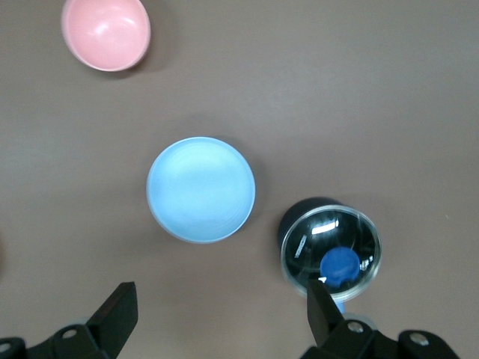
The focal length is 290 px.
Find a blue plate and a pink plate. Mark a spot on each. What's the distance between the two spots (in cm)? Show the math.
Blue plate: at (200, 183), depth ≈ 55.3 cm
Pink plate: at (107, 33), depth ≈ 50.4 cm
Gap across the image ≈ 30.8 cm
Depth gap = 55.3 - 50.4 = 4.9 cm
Distance = √(gap across the image² + depth gap²) = √(30.8² + 4.9²) = 31.2 cm
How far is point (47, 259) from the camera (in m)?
0.579
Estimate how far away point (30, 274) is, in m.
0.583
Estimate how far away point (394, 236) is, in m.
0.572
